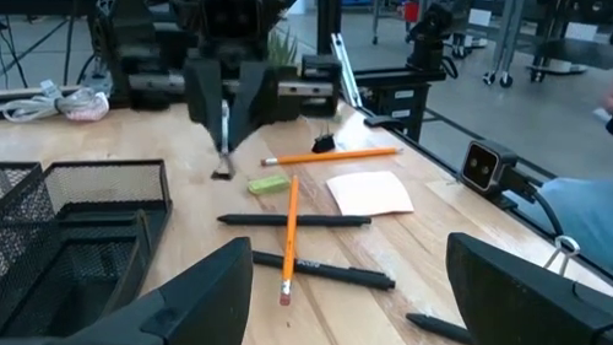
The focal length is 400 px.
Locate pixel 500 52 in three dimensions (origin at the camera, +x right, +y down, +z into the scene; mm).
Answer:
(2077, -1284, 4217)

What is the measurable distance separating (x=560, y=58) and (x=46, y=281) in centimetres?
473.1

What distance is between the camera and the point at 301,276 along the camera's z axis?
0.317 meters

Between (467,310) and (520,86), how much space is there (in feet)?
16.073

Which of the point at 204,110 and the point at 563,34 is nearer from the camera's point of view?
the point at 204,110

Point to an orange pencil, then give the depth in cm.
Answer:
[291, 230], 34.6 cm

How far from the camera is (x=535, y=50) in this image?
13.342 feet

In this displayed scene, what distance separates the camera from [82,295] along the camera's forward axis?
287 mm

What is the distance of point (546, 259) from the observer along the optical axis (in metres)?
0.340

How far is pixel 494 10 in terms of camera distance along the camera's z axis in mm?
4943

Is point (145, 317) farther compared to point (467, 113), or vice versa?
point (467, 113)

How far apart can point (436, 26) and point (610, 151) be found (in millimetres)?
2777

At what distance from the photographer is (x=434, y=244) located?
0.356 metres

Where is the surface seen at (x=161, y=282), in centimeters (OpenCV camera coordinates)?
(-11.3, 8.6, 30.7)

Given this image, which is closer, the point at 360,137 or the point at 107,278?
the point at 107,278

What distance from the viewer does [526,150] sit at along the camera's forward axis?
2817 mm

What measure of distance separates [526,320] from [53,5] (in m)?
1.353

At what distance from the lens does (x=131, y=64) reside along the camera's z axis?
65.0cm
